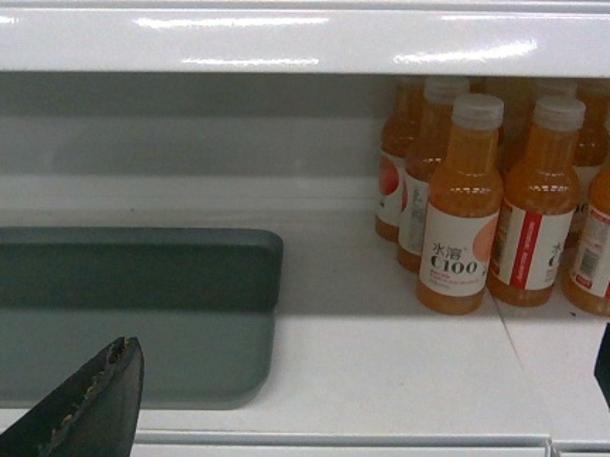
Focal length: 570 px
Prompt: Would the spot at pixel <77, 422> be farther from the viewpoint than the spot at pixel <364, 314>?
A: No
B: Yes
Response: A: No

Prompt: How far back from the lens is the spot at pixel <193, 385>?
A: 1.582 metres
B: 0.432 metres
C: 1.026 metres
D: 0.666 metres
Response: B: 0.432 metres

Prompt: The spot at pixel <207, 262> is how far from the camera?
A: 0.590 metres
B: 0.877 metres
Response: A: 0.590 metres

Prompt: Please report the distance between the lens and the spot at pixel <450, 419>.
A: 1.031 metres
B: 0.413 metres
C: 0.652 metres
Response: B: 0.413 metres

Prompt: In the actual world, the spot at pixel <364, 314> is how far from the spot at pixel <207, 262>?
A: 0.176 metres
B: 0.291 metres
Response: A: 0.176 metres

